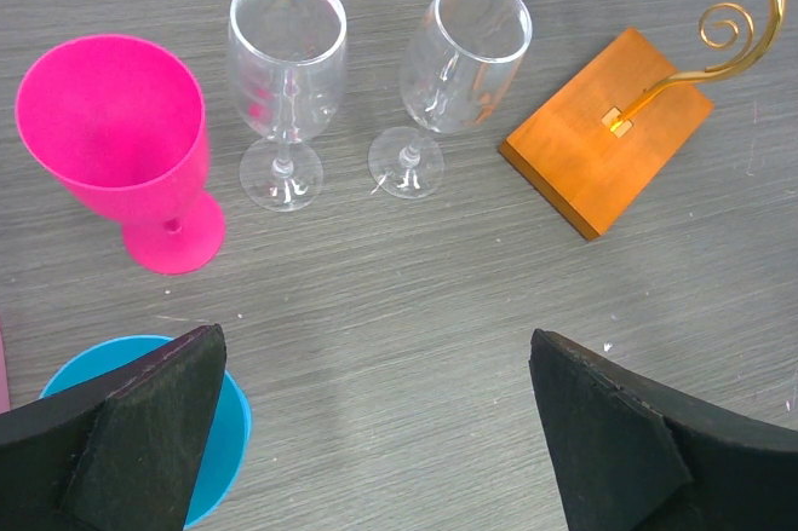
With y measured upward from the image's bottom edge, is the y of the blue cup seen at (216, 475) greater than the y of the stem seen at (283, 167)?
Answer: no
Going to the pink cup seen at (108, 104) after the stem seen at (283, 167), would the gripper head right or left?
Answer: left
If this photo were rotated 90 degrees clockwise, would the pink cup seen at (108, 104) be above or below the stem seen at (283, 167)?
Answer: above
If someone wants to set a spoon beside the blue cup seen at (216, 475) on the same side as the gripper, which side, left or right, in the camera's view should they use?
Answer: right
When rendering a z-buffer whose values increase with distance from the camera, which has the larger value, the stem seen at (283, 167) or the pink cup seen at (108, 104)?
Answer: the stem
